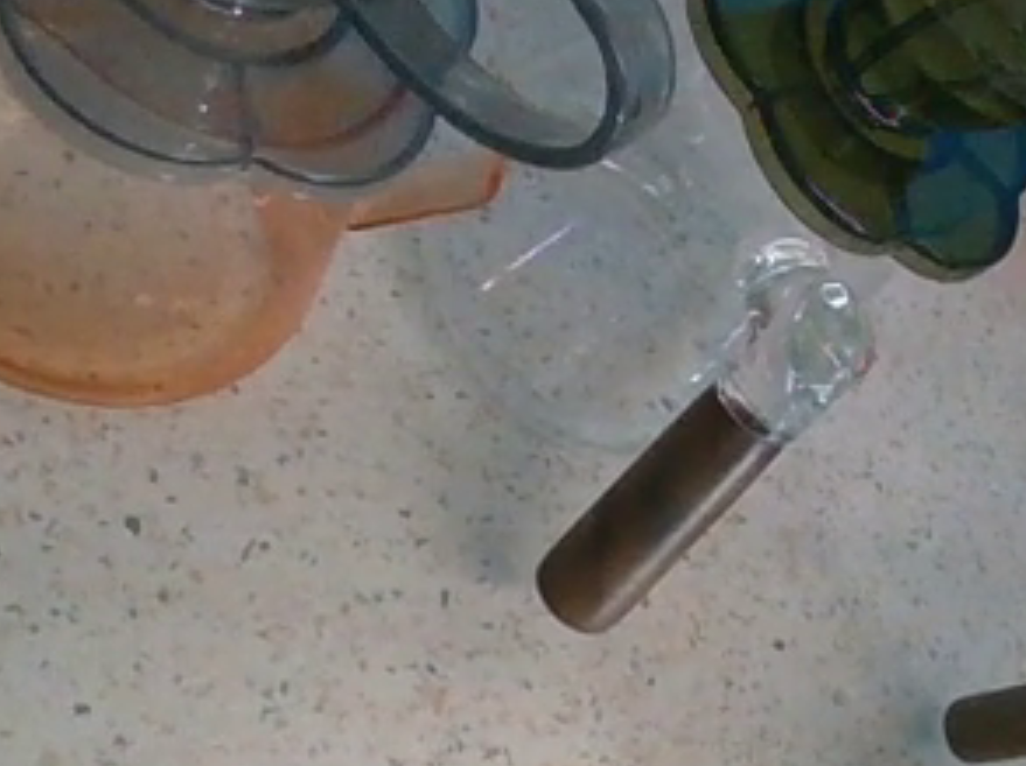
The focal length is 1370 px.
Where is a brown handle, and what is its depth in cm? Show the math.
Pixel: (702, 463)
Edge pixels: (616, 480), (687, 547)
Size in pixels = sqrt((687 - 616)^2 + (547 - 480)^2) = 98 px
Physical size ≈ 2.1 cm
Distance = focal length * physical size / size in pixels = 1370 * 2.1 / 98 = 29.4 cm
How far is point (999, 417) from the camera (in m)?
0.478
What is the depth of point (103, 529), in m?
0.277
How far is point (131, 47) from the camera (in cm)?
21.2
